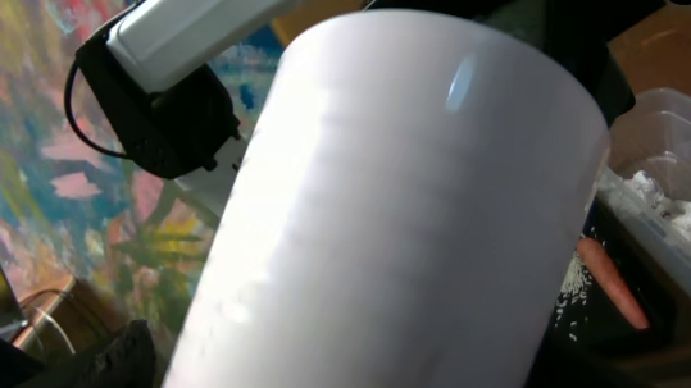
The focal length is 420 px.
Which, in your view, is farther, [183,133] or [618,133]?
[618,133]

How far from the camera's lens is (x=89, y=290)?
1.43 meters

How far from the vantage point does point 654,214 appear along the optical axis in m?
0.42

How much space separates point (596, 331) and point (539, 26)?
0.44 m

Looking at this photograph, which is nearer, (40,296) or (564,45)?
(564,45)

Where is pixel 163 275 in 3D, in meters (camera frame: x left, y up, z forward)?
(0.619, -0.279, 1.375)

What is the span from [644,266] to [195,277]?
4.082 ft

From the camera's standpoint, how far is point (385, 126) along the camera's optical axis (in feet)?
0.20

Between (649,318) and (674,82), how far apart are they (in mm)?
480

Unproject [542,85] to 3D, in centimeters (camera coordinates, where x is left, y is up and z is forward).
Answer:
(-3.0, 1.7, 6.5)

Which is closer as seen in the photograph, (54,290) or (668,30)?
(668,30)

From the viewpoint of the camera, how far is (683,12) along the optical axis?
2.726ft

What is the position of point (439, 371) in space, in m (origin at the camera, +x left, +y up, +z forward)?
(-0.014, -0.026, 0.061)

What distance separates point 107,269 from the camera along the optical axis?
1.37m

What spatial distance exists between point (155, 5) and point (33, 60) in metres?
0.97

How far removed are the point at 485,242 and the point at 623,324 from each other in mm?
486

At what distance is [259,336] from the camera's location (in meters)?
0.06

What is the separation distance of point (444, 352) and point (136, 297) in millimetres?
1611

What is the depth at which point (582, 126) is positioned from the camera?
7.0 centimetres

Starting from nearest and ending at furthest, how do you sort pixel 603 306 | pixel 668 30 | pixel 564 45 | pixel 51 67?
pixel 564 45 < pixel 603 306 < pixel 668 30 < pixel 51 67

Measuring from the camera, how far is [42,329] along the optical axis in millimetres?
1248

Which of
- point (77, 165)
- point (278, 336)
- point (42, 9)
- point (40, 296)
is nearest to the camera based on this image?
point (278, 336)

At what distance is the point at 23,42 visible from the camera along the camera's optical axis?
95.7 centimetres
